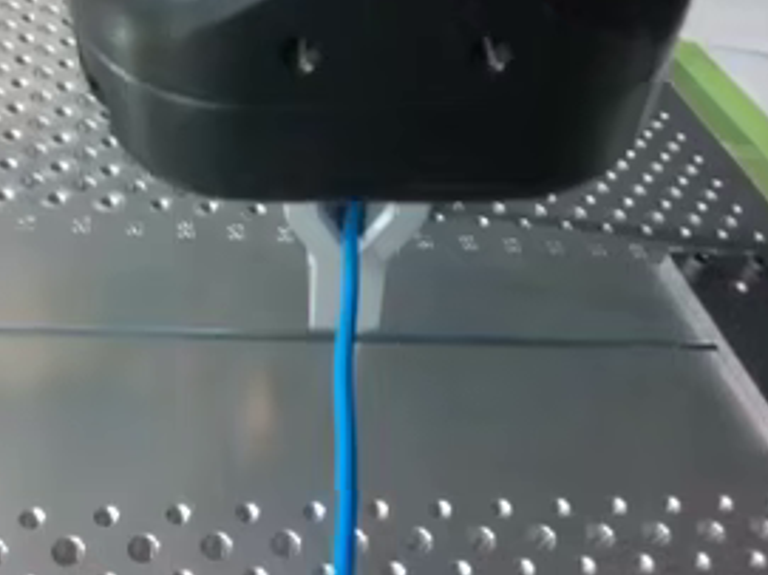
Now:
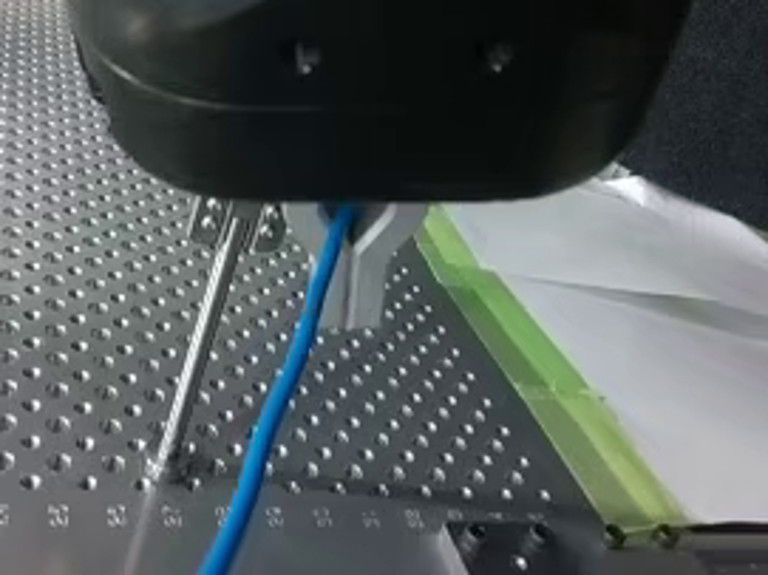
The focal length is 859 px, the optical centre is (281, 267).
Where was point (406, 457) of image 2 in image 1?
[626, 202]
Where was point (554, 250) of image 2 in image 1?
[755, 23]
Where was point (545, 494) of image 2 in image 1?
[759, 235]
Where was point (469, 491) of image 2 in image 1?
[686, 231]
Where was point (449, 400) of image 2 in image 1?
[661, 156]
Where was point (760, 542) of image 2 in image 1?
out of view
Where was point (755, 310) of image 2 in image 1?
out of view
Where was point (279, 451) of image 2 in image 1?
hidden
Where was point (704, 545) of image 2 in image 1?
out of view
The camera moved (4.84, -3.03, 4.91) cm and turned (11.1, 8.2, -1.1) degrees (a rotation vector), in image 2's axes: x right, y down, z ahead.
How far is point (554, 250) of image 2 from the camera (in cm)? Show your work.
In image 1: (755, 23)
Lens distortion: small
Corrected for the turn = (755, 23) rotated by (-11.1, -8.2, 1.1) degrees = (596, 212)
Shift in x = 596 - 554 = 42 px
Pixels from centre = 596 - 281 = 315 px
Depth = (focal length * move right - pixels from centre * move ahead) / shift = (859 * 4.84 - 315 * 4.91) / 42 = (4157.56 - 1546.65) / 42 = 2610.91 / 42 = 62.2 cm
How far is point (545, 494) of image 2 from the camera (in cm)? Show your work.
In image 1: (759, 235)
Lens distortion: small
Corrected for the turn = (759, 235) rotated by (-11.1, -8.2, 1.1) degrees = (612, 407)
Shift in y = 407 - 494 = -87 px
Pixels from centre = 407 - 267 = 140 px
Depth = (focal length * move down - pixels from centre * move ahead) / shift = (859 * (-3.03) - 140 * 4.91) / (-87) = (-2602.77 - 687.4) / (-87) = -3290.17 / (-87) = 37.8 cm
